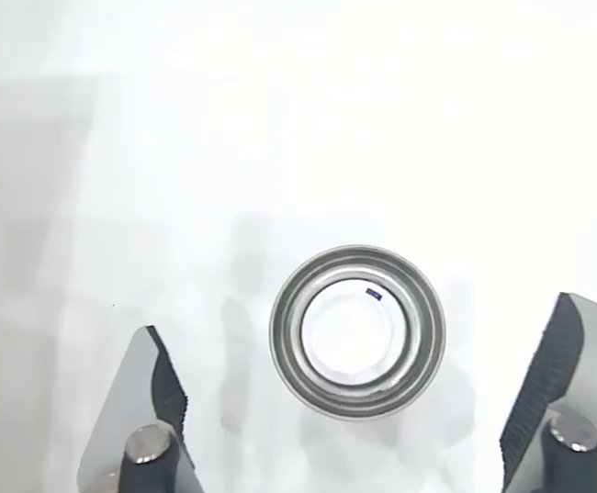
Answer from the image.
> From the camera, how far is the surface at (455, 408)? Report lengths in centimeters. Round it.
19
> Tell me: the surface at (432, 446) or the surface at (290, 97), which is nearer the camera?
surface at (432, 446)
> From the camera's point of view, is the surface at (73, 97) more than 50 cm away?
No
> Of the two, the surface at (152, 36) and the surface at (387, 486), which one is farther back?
surface at (152, 36)
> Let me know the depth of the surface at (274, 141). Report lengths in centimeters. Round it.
22
